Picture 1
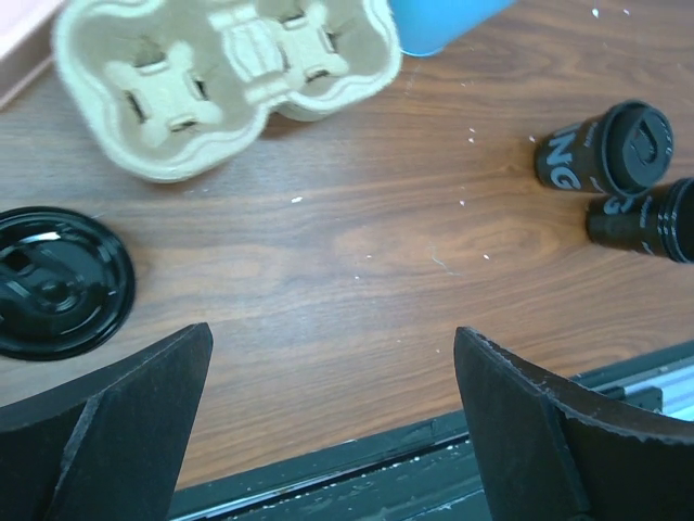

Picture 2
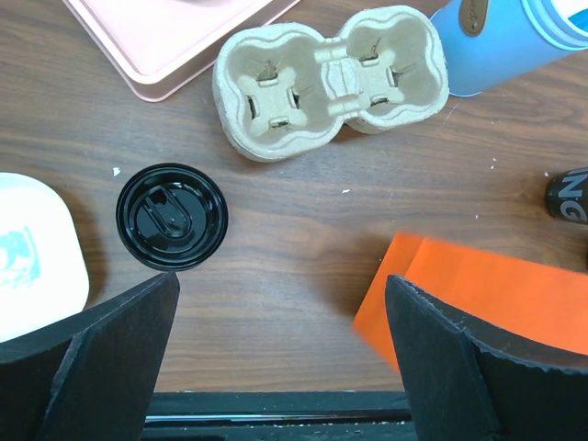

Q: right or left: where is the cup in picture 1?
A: right
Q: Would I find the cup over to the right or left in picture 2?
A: right
